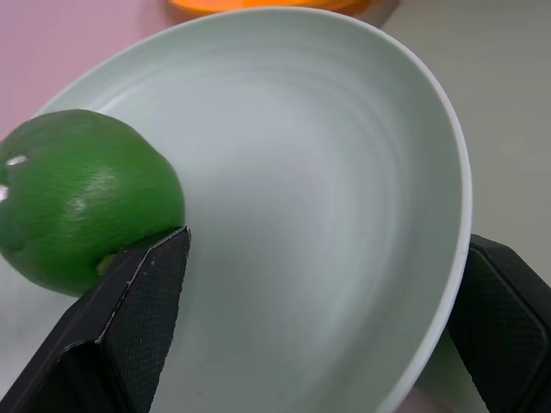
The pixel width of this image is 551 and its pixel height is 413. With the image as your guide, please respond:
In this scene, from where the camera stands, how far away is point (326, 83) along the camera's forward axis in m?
0.140

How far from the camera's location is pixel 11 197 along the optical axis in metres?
0.089

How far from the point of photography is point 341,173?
0.406 feet

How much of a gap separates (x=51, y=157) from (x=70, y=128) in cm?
1.1

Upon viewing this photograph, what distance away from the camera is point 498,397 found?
6.8cm

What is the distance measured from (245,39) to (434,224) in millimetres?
127

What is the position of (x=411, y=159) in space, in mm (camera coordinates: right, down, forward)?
(42, -15, 105)

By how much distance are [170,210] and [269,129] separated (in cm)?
6.2

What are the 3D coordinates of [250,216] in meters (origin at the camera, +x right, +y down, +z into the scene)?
(-0.009, 0.003, 0.126)

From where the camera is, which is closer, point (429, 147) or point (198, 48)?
point (429, 147)

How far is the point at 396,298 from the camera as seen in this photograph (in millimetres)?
89

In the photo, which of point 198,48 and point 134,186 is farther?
point 198,48

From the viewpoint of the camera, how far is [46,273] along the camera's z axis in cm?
9.2

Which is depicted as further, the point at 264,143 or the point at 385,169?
the point at 264,143

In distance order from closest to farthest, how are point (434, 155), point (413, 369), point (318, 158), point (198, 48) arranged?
point (413, 369) → point (434, 155) → point (318, 158) → point (198, 48)

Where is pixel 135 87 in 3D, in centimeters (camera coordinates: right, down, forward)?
(-7.7, -6.7, 18.5)

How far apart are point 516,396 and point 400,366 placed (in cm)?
2.1

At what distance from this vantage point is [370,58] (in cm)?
12.4

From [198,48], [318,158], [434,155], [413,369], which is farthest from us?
[198,48]

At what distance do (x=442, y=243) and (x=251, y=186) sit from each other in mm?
73

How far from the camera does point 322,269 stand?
0.356 ft

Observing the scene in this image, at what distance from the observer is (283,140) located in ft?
0.465

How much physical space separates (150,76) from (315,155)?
0.111 metres
